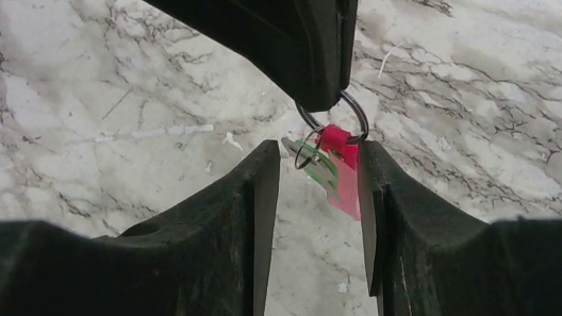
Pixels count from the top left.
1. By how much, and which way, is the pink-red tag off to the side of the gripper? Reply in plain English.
The left-right offset of the pink-red tag with respect to the end effector is 1cm right.
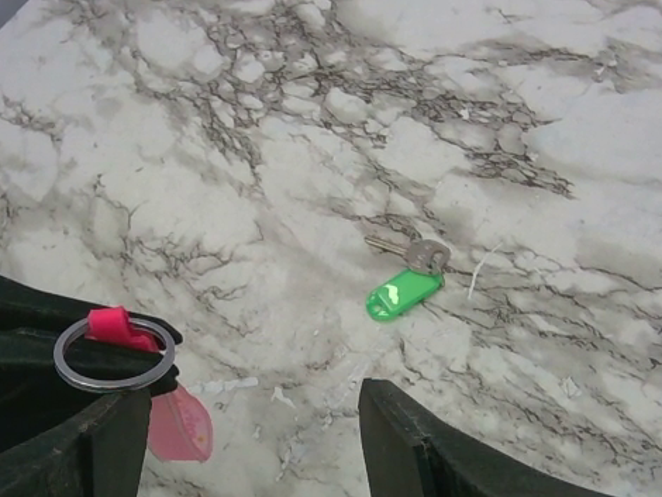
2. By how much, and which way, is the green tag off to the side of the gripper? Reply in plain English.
The left-right offset of the green tag with respect to the end effector is 9cm right.
